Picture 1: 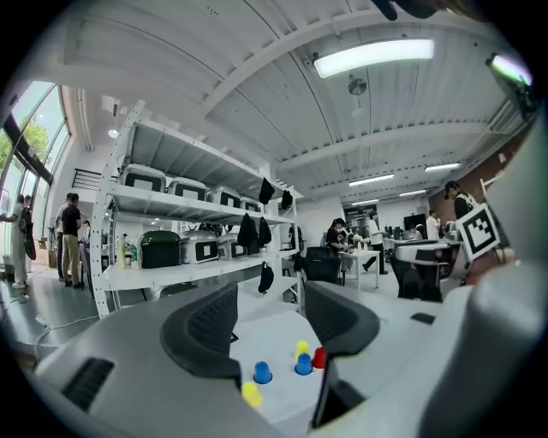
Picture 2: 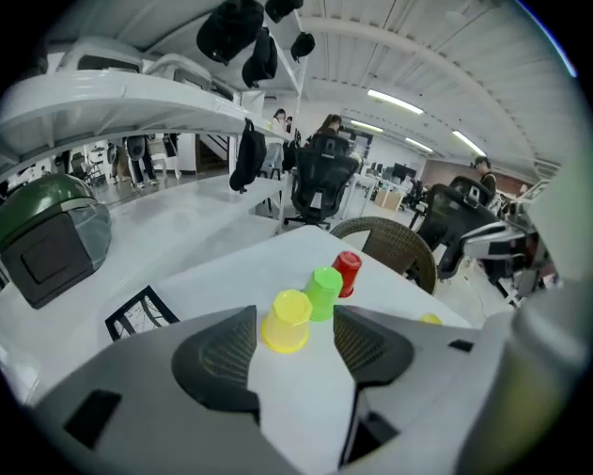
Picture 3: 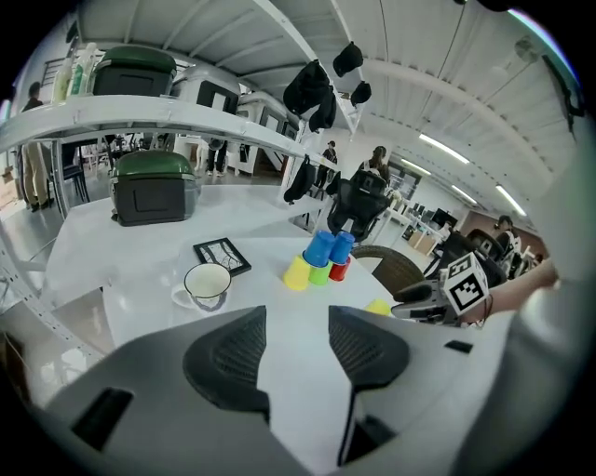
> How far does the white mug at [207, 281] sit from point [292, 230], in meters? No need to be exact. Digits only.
1.5
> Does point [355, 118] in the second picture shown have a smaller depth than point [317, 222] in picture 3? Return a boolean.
False
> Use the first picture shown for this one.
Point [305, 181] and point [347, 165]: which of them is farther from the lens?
point [305, 181]
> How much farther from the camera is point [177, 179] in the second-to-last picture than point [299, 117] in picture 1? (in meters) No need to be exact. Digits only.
0.7
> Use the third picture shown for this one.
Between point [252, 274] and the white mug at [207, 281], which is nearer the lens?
white mug at [207, 281]
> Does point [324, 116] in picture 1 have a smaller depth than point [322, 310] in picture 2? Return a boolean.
False
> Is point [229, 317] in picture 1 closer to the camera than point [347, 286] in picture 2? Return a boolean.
True
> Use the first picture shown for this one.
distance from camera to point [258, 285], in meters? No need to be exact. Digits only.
1.5
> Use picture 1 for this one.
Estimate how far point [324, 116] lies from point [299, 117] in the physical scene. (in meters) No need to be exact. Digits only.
0.4
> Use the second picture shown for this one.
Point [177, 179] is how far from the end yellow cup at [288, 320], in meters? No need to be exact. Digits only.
3.6
